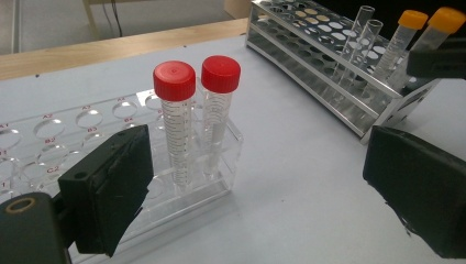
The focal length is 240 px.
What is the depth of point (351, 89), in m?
0.27
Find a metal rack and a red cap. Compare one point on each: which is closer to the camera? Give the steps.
Metal rack: at (298, 32), depth: about 30.0 cm
Red cap: at (174, 73), depth: about 11.6 cm
Compare the depths: 11.6 < 30.0
Answer: red cap
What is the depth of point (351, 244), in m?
0.20
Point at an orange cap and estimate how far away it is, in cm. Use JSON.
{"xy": [447, 19], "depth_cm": 18.2}
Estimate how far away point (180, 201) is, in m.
0.20
